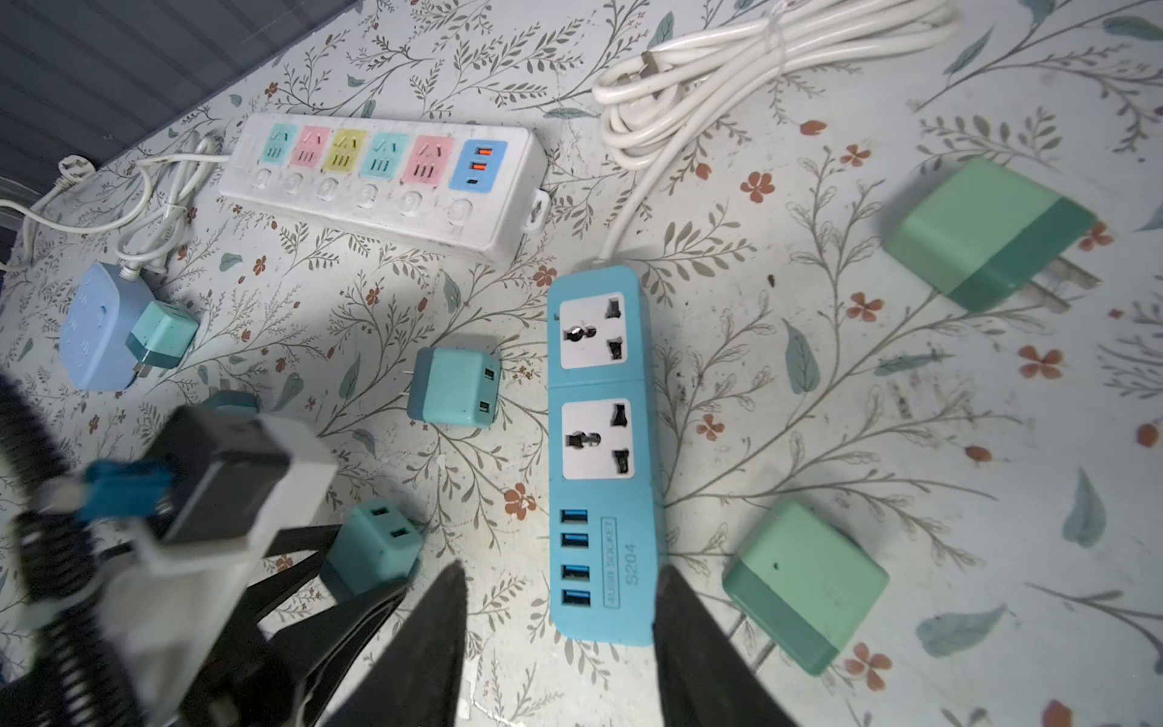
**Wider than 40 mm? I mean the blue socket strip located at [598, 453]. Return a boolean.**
true

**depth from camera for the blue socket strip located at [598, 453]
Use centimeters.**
18.9

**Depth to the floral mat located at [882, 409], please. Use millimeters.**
178

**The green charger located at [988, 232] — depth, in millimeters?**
157

